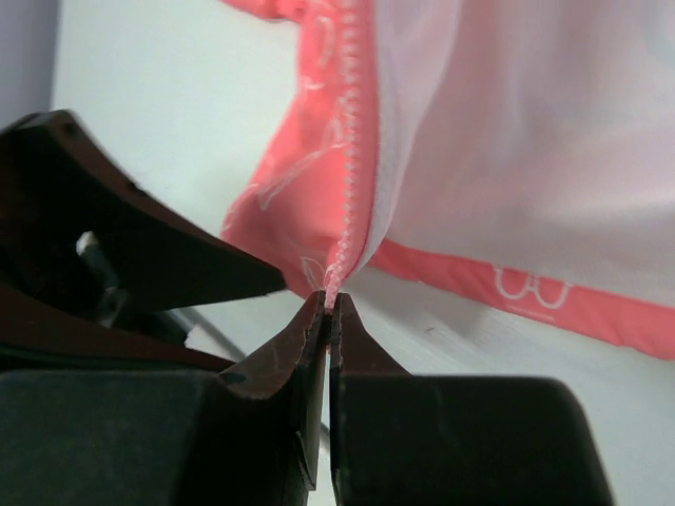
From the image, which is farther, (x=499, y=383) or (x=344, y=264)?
(x=344, y=264)

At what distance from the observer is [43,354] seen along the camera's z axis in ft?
0.380

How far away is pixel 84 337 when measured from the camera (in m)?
0.126

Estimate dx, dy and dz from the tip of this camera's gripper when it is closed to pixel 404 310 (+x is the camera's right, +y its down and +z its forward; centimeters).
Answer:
(4.1, 1.8, 10.5)

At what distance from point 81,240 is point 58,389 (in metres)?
0.177

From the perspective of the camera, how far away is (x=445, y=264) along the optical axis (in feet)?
0.764

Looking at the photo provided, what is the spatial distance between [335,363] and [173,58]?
1.222 ft

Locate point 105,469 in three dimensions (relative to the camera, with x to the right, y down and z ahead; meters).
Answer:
(-0.017, 0.016, 0.029)

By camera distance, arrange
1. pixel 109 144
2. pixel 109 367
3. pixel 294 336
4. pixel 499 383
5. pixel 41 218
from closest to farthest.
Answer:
pixel 499 383 < pixel 294 336 < pixel 109 367 < pixel 41 218 < pixel 109 144

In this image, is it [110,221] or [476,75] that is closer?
[110,221]

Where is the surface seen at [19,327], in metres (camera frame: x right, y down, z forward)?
(-0.092, 0.022, 0.115)

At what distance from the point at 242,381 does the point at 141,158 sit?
0.401 metres

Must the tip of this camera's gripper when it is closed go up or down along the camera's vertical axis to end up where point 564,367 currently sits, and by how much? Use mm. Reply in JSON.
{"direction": "down", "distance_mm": 40}

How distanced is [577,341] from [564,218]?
2.36 inches

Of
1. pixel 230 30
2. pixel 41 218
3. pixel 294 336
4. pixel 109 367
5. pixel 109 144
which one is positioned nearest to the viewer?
pixel 294 336

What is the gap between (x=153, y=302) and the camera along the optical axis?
0.202 m

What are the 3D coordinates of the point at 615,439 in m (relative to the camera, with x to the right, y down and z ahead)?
(0.128, 0.089, 0.194)

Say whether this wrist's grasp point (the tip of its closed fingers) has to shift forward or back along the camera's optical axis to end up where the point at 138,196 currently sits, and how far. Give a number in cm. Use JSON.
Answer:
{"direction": "forward", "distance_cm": 2.6}

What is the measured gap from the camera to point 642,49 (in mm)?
168

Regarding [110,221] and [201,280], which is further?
[201,280]

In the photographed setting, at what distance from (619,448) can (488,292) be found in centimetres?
9.3

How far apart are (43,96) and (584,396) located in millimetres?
684

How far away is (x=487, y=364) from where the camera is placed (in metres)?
0.227

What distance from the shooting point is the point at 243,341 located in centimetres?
34.5

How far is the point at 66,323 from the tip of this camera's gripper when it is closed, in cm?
8.4

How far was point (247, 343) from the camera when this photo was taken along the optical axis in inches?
13.48

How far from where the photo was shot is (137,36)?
0.395 metres
